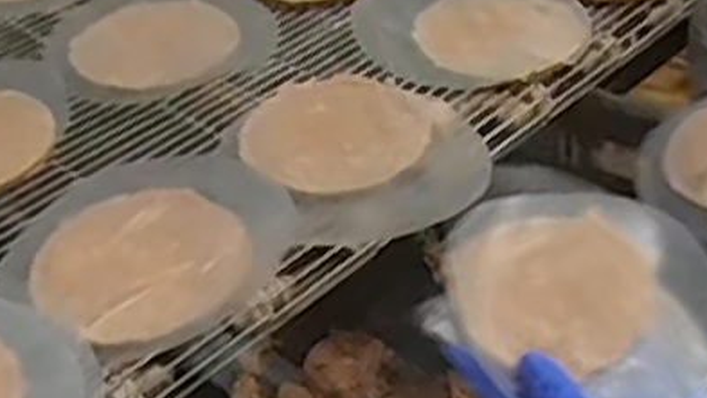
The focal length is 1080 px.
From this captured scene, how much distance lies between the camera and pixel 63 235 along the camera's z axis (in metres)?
0.453

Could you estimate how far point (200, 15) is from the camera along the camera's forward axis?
0.598m

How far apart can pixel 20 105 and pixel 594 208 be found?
28.2 cm

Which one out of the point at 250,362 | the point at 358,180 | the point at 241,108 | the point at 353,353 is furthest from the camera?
the point at 353,353

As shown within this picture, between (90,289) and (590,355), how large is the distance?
0.212m

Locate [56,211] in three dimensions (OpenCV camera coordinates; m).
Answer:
(-0.128, 0.005, 0.468)

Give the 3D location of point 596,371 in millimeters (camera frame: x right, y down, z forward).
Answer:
(104, 74, 465)

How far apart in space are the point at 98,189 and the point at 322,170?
3.91 inches

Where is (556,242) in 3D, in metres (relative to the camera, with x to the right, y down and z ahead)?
(0.094, 0.020, 0.500)

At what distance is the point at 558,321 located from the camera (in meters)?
0.472

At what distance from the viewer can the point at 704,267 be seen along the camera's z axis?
1.602 ft

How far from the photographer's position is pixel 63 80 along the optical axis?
1.791 ft

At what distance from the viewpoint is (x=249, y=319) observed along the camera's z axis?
434 millimetres

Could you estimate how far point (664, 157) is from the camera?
0.586 metres

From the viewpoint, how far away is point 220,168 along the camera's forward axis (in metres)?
0.485

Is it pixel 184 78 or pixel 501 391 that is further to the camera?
pixel 184 78

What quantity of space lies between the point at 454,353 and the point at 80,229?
0.167m

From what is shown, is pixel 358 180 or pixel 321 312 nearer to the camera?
pixel 358 180

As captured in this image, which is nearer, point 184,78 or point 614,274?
point 614,274

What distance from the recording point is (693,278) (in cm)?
48.9

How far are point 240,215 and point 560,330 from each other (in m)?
0.147

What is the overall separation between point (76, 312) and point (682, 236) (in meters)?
0.270

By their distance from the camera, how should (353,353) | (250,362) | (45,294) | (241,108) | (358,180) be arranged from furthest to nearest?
(353,353) → (250,362) → (241,108) → (358,180) → (45,294)
